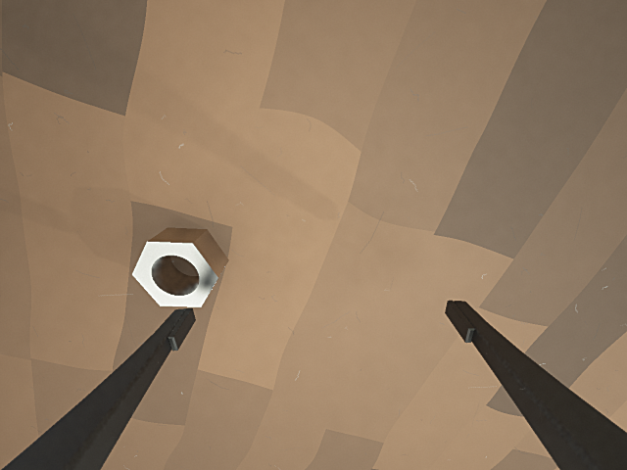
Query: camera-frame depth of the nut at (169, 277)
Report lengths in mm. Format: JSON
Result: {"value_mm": 125}
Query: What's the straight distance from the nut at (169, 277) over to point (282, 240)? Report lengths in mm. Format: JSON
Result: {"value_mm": 56}
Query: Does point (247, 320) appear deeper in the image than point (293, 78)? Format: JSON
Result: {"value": true}
